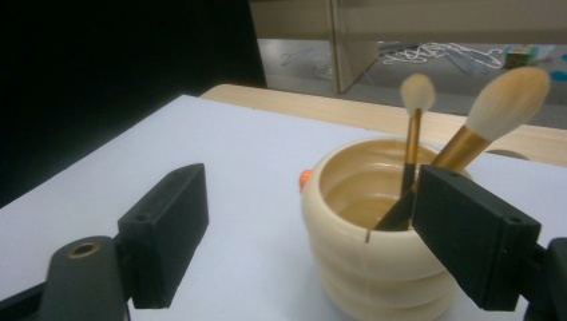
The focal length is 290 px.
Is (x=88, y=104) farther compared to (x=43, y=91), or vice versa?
(x=88, y=104)

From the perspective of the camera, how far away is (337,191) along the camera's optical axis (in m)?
0.22

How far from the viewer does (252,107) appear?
0.54m

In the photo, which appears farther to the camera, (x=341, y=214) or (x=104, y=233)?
(x=104, y=233)

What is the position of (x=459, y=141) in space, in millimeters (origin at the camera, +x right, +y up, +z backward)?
(94, 10, -155)

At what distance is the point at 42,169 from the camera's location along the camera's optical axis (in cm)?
84.9

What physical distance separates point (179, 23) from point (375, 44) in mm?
1387

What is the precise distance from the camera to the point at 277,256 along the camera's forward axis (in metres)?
0.26

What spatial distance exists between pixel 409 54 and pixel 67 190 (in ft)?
7.29

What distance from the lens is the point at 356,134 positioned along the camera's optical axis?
1.240 feet

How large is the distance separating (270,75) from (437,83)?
1.18 m

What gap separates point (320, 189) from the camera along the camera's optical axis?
188mm

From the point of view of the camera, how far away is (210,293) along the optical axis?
0.25 m

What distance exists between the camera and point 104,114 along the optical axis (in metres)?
0.95

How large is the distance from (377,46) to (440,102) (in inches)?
28.38

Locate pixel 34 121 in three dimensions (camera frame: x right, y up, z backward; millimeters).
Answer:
(-694, 110, -804)

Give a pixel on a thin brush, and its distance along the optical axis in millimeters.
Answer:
(413, 126), 187 millimeters

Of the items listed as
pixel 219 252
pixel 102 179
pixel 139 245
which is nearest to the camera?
pixel 139 245

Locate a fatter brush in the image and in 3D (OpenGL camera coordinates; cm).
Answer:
[492, 121], at (10.3, 1.9, -14.2)
